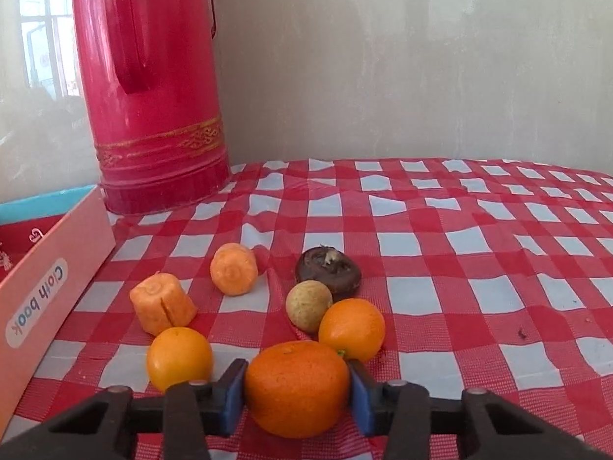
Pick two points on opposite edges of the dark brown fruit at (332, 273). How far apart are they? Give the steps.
Physical span ≈ 4.0 cm
Edge pixels: (299, 257), (359, 287)
Span in the image = √((359 - 299)² + (287 - 257)²) = 67 px
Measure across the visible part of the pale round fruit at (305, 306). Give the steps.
Physical span ≈ 2.6 cm
Edge pixels: (295, 326), (319, 282)
Span in the image = √((319 - 295)² + (326 - 282)²) = 50 px
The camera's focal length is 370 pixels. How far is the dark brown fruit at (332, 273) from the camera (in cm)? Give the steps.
Distance from the camera = focal length × physical span / span in the image = 370 × 4.0 / 67 = 22.1 cm
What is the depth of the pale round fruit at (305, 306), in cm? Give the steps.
Distance from the camera = focal length × physical span / span in the image = 370 × 2.6 / 50 = 19.2 cm
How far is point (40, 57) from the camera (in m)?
0.367
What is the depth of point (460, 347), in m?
0.177
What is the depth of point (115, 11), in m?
0.213
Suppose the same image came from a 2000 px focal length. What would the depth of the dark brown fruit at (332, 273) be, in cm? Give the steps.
Distance from the camera = focal length × physical span / span in the image = 2000 × 4.0 / 67 = 119.4 cm
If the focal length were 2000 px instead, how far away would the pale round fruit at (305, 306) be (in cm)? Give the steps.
Distance from the camera = focal length × physical span / span in the image = 2000 × 2.6 / 50 = 104.0 cm
